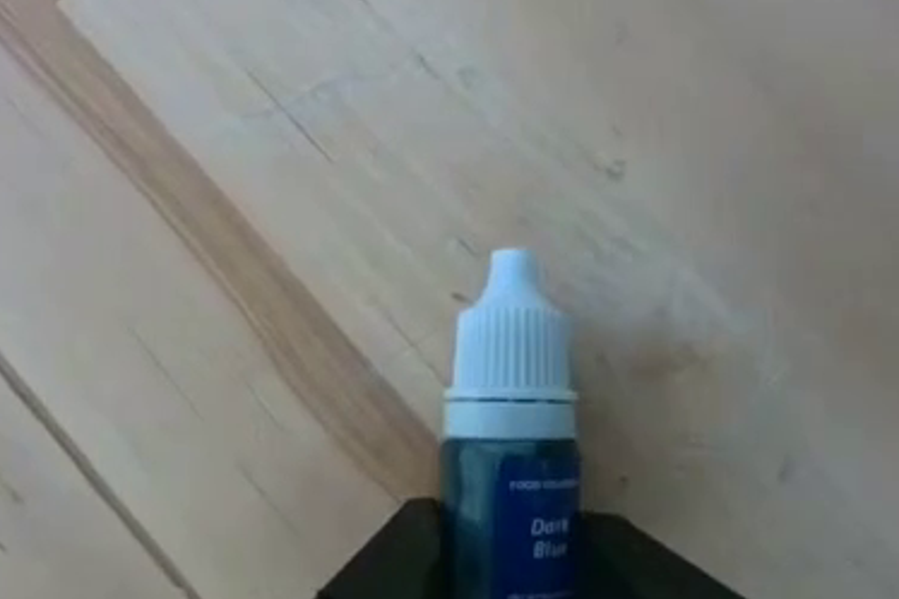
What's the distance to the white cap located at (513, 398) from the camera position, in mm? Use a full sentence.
The depth of the white cap located at (513, 398) is 98 millimetres.
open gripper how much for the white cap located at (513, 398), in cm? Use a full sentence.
The white cap located at (513, 398) is approximately 1.4 centimetres in width.
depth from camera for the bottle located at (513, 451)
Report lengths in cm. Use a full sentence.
The bottle located at (513, 451) has a depth from the camera of 9.6 centimetres.
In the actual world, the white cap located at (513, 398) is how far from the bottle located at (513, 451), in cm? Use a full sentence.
The actual distance between the white cap located at (513, 398) and the bottle located at (513, 451) is close to 0.7 centimetres.
